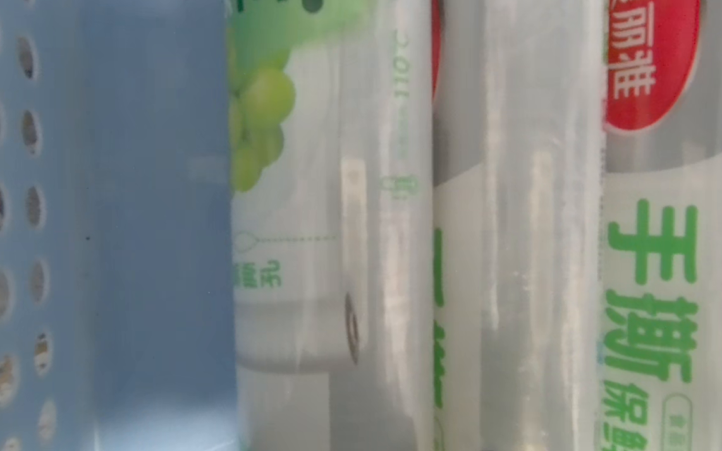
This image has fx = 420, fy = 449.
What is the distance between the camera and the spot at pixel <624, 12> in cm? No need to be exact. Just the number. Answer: 11
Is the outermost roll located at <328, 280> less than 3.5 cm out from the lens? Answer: No.
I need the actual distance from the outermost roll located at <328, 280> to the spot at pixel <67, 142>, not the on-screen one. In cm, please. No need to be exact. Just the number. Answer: 8
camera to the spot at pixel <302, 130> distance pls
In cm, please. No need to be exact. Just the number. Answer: 8
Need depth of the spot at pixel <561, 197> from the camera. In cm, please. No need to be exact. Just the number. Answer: 10
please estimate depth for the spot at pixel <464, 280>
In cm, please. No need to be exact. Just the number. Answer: 10
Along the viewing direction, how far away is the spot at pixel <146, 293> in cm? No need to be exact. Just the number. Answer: 11
